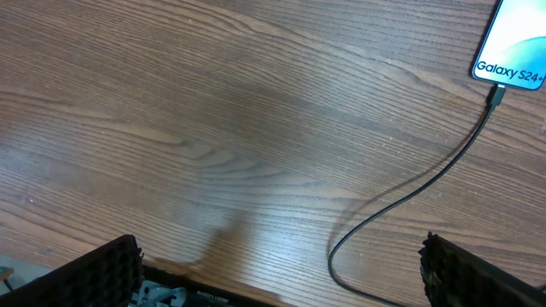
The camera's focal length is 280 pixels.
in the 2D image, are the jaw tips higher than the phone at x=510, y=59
no
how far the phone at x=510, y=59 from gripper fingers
about 0.352 metres
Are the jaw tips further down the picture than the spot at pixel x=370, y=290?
no
